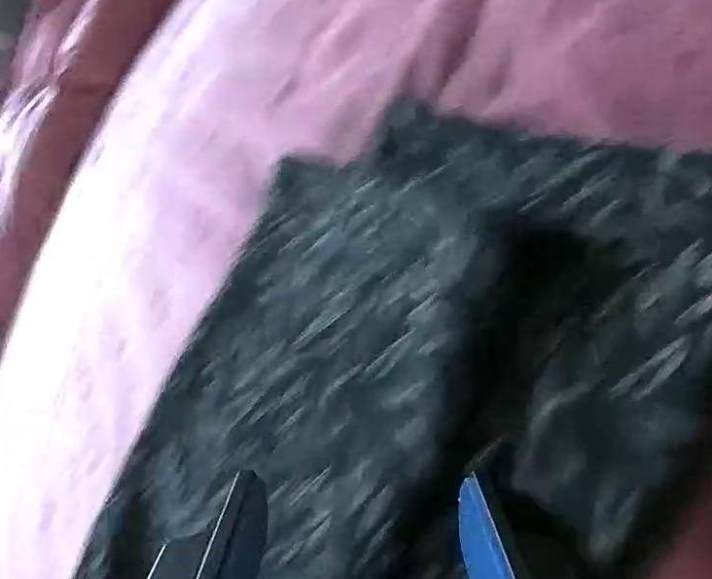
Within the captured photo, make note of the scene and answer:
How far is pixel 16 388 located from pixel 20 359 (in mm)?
55

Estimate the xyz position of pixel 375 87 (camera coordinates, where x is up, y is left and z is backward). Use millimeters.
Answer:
(84, -8, -241)

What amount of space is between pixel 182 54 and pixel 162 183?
9.61 inches

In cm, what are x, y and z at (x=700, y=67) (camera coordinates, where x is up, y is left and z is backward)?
(5.9, -8.8, -12.9)

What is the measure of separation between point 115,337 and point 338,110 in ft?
0.774

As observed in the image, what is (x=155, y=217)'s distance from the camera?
16.57 inches

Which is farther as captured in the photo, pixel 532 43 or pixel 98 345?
pixel 98 345

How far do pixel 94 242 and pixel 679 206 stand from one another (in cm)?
57.3

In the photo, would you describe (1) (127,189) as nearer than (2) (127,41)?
Yes

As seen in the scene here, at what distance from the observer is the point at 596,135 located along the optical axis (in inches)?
5.81

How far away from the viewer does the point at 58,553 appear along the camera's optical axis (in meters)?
0.358

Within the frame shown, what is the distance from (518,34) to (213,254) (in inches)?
7.32

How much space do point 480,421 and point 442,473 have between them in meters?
0.015

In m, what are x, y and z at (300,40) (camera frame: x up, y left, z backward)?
(0.149, 0.033, -0.336)

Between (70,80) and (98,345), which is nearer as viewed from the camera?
(98,345)

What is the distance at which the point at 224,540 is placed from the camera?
0.292ft

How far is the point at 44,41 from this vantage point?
1.247 meters

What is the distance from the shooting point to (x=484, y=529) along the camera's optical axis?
93 millimetres

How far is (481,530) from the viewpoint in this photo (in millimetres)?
94

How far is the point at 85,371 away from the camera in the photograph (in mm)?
437

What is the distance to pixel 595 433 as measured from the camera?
0.104 m

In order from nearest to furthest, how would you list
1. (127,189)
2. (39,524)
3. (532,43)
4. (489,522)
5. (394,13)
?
(489,522) → (532,43) → (394,13) → (39,524) → (127,189)

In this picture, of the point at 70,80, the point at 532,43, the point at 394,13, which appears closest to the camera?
the point at 532,43
